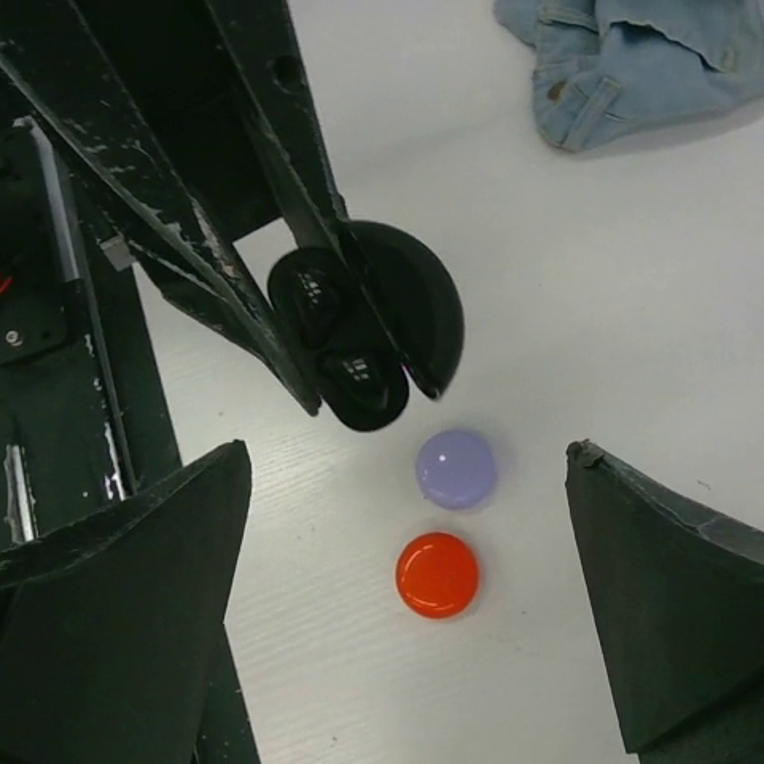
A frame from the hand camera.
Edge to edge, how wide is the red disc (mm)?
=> 47
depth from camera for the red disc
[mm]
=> 361
